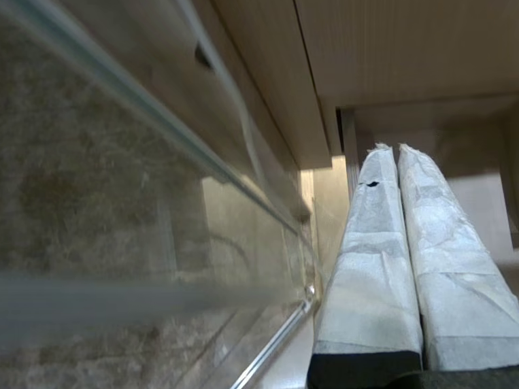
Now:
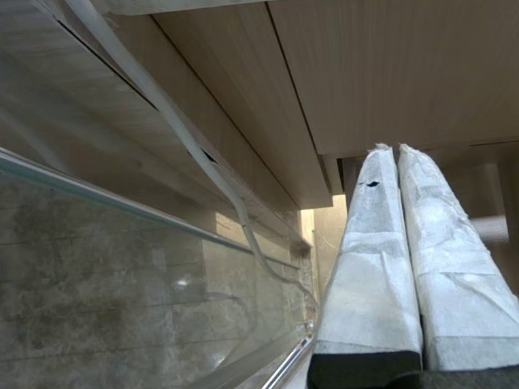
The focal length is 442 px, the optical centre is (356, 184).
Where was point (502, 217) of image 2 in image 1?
[497, 175]
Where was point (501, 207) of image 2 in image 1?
[496, 165]
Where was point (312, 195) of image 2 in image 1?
[312, 152]
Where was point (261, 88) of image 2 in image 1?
[265, 7]
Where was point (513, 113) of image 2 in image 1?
[504, 52]
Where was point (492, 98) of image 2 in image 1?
[482, 31]
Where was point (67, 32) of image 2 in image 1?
out of view
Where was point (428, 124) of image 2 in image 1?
[422, 62]
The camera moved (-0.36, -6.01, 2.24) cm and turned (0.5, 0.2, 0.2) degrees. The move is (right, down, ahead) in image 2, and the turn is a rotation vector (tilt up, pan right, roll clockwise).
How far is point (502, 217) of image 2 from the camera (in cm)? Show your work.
Match in image 1: (497, 175)
Lens distortion: small
Without the rotation = (497, 175) rotated by (-0.5, -0.2, -0.2) degrees = (495, 178)
Shift in y = 178 - 217 = -39 px
Pixels from centre = 178 - 184 = -6 px
Depth = (focal length · move down - pixels from centre · move ahead) / shift = (442 · (-6.01) - (-6) · 2.24) / (-39) = (-2656.42 - (-13.44)) / (-39) = -2642.98 / (-39) = 67.8 cm
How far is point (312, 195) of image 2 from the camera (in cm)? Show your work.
Match in image 1: (312, 152)
Lens distortion: small
Without the rotation = (312, 152) rotated by (-0.5, -0.2, -0.2) degrees = (310, 156)
Shift in y = 156 - 195 = -39 px
Pixels from centre = 156 - 184 = -28 px
Depth = (focal length · move down - pixels from centre · move ahead) / shift = (442 · (-6.01) - (-28) · 2.24) / (-39) = (-2656.42 - (-62.72)) / (-39) = -2593.7 / (-39) = 66.5 cm
